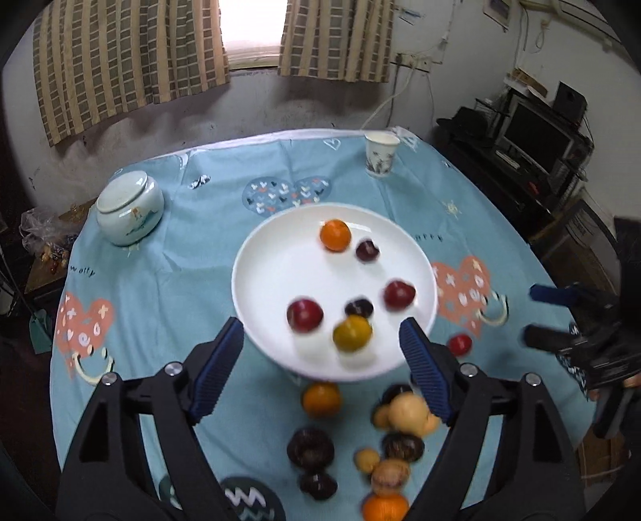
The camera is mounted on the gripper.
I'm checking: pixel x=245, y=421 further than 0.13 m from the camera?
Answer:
yes
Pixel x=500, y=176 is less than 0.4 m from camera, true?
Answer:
no
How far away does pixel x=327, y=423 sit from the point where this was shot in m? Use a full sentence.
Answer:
Pixel x=327, y=423 is at a depth of 0.21 m.
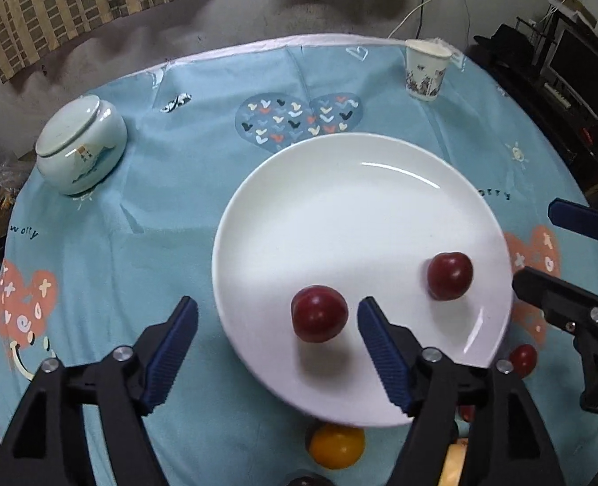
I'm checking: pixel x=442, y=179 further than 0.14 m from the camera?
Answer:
yes
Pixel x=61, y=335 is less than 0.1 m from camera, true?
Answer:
no
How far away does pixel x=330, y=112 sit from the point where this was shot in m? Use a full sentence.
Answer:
Pixel x=330, y=112 is at a depth of 0.32 m.
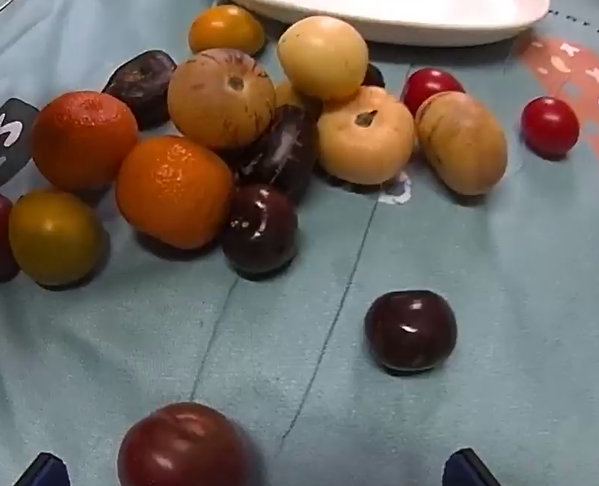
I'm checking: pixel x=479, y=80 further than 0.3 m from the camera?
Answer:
no
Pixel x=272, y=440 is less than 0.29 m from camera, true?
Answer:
yes
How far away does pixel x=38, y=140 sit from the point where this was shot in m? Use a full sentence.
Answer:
Pixel x=38, y=140 is at a depth of 0.16 m.
